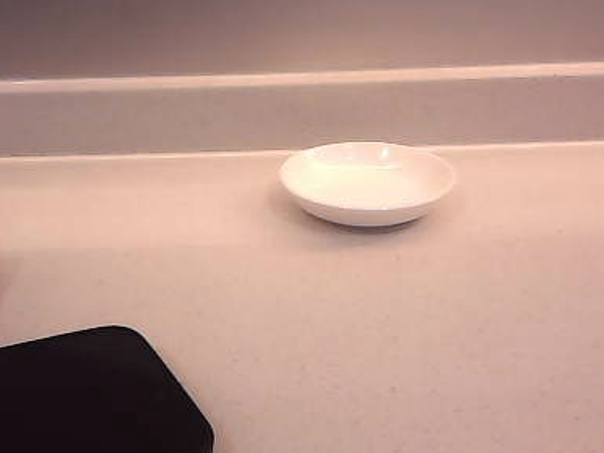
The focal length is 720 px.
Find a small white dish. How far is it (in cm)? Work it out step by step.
Pixel: (349, 183)
Opposite edges: (284, 184), (453, 184)
Span in the image = 453 - 284 = 169 px
True span ~ 9.7 cm
Depth = focal length * true span / span in the image = 720 * 9.7 / 169 = 41.3 cm
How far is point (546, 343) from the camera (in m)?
0.306
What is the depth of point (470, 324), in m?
0.319
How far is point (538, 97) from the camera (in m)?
0.501
